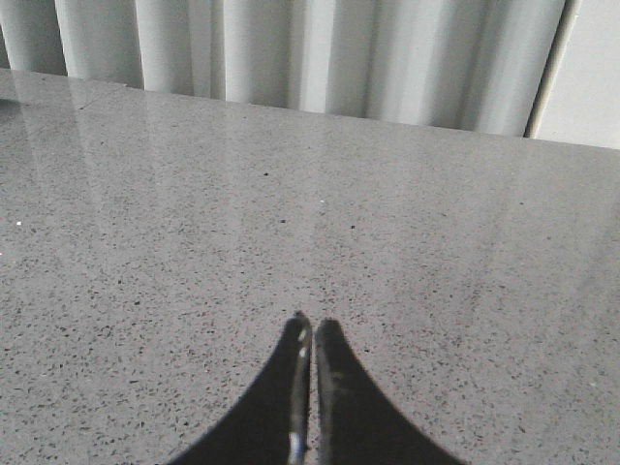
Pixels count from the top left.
Compute the depth of pixel (159, 157) in camera coordinates. No need to be exact. Reply in plain English.

The distance between the lens and pixel (159, 157) is 496 mm.

distance from camera to pixel (95, 267)? No need to be exact. Reply in plain English.

Relative to the camera, pixel (95, 267) sits at a depth of 334 mm.

I want to know how far pixel (419, 262) is from the camera. No need to be exact. Reply in plain English.

Pixel (419, 262) has a depth from the camera of 368 mm.

